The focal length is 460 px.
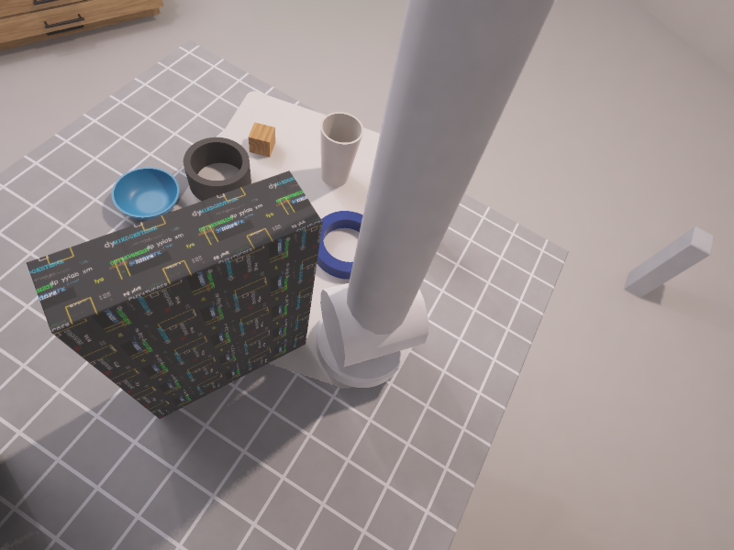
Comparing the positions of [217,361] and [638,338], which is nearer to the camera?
[217,361]

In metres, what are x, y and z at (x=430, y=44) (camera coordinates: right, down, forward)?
(0.033, -0.119, 0.235)

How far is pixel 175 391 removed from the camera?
50.7 cm

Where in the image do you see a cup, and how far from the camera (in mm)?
[336,151], 681 mm

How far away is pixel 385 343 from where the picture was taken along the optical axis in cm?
52.2

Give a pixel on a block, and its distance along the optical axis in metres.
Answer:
(261, 139), 0.742 metres

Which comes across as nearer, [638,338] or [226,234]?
[226,234]

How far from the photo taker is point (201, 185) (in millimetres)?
673

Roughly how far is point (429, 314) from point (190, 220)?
0.420 metres

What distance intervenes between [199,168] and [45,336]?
324mm

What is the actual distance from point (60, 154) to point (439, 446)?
716 mm

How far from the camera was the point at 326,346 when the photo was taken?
1.961 feet

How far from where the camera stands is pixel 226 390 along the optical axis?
1.922 feet

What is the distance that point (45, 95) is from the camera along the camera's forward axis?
1.812m

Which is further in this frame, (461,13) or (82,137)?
(82,137)

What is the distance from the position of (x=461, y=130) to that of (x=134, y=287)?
242 millimetres

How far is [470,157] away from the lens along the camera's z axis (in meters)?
0.294

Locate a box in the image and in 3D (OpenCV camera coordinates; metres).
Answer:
[189, 292], at (-0.135, 0.014, 0.347)

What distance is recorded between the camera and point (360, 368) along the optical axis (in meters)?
0.591

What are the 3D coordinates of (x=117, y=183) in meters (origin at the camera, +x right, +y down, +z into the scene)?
(-0.366, -0.134, 0.668)
